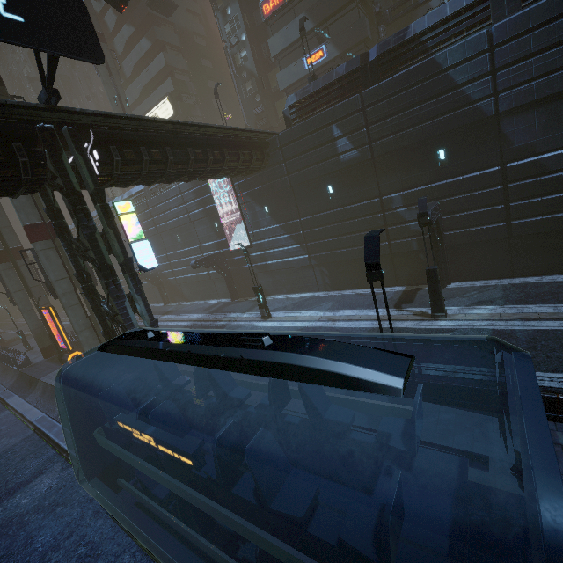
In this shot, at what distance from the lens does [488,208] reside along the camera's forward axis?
48.3ft

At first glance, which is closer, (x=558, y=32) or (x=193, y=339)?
(x=193, y=339)

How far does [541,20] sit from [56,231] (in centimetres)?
2242

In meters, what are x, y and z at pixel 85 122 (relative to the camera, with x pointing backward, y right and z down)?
(-11.06, -7.69, -6.24)

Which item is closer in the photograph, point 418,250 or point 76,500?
point 76,500

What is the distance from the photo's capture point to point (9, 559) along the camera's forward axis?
879 cm

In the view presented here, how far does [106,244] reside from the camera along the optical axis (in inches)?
494

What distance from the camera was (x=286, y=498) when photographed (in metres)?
3.20

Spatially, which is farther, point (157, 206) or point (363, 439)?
point (157, 206)

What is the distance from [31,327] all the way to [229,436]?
99.1 feet

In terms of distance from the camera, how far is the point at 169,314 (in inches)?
1156

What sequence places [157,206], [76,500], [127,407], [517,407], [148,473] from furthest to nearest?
[157,206], [76,500], [127,407], [148,473], [517,407]

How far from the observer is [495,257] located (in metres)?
15.4

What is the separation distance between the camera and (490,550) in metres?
3.97

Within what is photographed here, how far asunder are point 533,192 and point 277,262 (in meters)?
16.2

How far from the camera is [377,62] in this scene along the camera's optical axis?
15.5 metres

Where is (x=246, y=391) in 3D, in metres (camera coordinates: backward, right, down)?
(-5.44, -0.67, 2.13)

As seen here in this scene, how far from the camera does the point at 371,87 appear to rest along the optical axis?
15.7 m

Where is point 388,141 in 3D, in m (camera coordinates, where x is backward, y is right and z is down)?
(-16.11, 6.12, -8.03)

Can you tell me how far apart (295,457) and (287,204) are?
19.1m

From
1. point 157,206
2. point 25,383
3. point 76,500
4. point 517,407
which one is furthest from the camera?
point 157,206

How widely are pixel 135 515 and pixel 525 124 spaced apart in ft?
65.1

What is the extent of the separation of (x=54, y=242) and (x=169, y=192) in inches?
474
